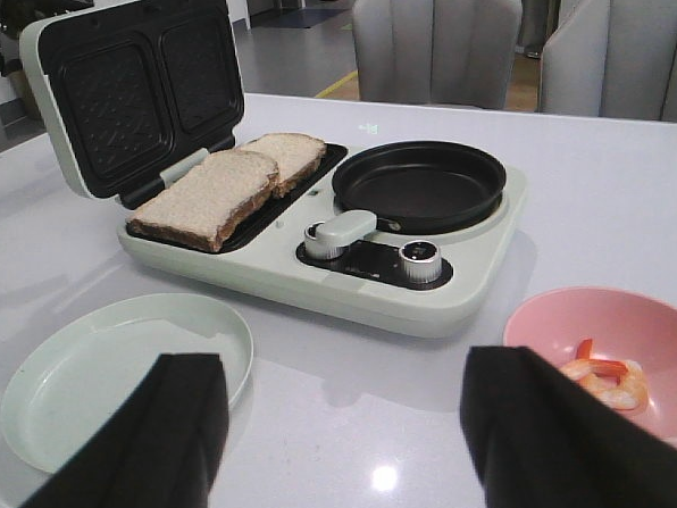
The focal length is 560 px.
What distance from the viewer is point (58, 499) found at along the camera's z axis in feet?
0.229

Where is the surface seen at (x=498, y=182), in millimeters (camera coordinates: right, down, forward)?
(146, -66, 513)

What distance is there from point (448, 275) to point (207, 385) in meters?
0.345

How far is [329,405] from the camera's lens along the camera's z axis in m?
0.408

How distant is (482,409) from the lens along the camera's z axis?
3.73 inches

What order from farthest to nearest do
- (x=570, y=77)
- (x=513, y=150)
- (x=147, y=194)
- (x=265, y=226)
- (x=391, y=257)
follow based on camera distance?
(x=570, y=77), (x=513, y=150), (x=147, y=194), (x=265, y=226), (x=391, y=257)

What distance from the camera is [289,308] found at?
0.501m

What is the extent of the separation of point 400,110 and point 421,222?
483mm

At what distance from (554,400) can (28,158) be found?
0.946 m

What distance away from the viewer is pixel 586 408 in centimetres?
8.1

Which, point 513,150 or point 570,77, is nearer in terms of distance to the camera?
point 513,150

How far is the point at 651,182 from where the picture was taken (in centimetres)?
64.2

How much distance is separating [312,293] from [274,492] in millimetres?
147

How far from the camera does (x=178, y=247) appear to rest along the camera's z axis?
49.3 cm

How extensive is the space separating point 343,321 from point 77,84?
1.057ft

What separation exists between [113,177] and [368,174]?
0.255 m

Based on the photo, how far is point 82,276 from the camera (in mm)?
578

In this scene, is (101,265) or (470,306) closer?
(470,306)

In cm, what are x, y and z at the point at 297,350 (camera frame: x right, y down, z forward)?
(-3.4, 7.8, 45.6)

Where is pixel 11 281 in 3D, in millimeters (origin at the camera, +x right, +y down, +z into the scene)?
(-339, 28, 582)

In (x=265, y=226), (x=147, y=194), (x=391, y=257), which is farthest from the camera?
(x=147, y=194)

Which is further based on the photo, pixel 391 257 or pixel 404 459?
pixel 391 257

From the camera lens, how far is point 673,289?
48.6cm
